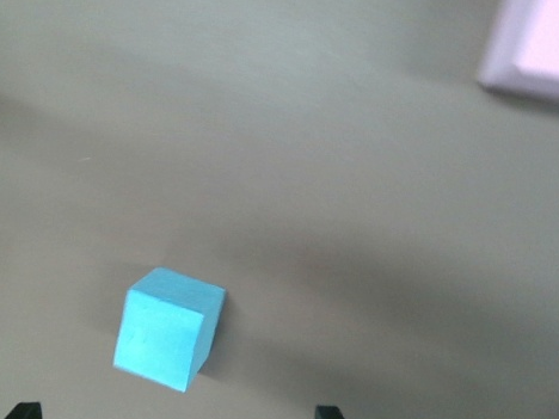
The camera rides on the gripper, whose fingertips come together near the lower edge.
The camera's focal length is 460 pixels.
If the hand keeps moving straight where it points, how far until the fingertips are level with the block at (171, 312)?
16.0 centimeters.
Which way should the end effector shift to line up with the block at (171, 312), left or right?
Left.
